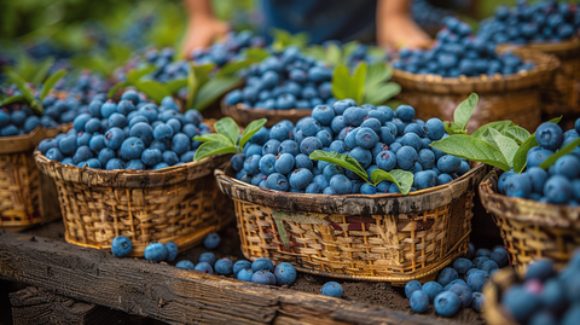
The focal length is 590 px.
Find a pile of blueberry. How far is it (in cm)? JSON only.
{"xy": [354, 140], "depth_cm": 42.2}
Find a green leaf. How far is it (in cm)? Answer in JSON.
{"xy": [471, 150], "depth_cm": 40.8}
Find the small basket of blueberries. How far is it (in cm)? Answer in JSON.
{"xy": [133, 174], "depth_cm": 46.4}
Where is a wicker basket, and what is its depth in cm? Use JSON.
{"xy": [355, 230], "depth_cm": 41.6}
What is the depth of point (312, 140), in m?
0.44
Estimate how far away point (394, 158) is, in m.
0.41
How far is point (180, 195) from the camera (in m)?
0.49
